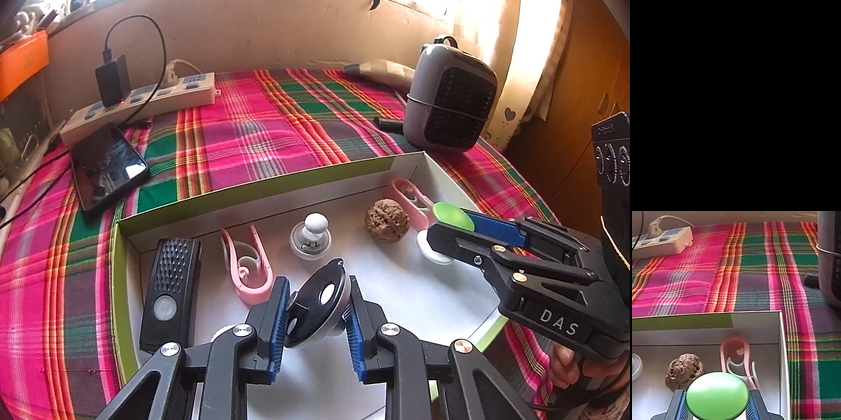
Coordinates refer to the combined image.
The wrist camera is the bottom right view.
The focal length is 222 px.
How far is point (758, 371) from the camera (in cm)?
16.4
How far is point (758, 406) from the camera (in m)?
0.10
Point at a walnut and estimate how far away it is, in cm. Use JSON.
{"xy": [684, 374], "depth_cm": 14.5}
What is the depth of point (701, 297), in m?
0.25
